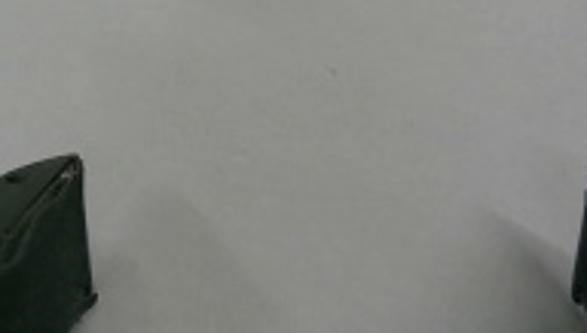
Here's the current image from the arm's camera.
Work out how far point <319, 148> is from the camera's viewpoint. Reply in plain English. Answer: 11.9 cm.
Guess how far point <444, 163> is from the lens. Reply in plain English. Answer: Estimated at 11.9 cm.
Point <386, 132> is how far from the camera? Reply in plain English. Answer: About 12.2 cm from the camera.
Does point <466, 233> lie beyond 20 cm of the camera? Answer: No
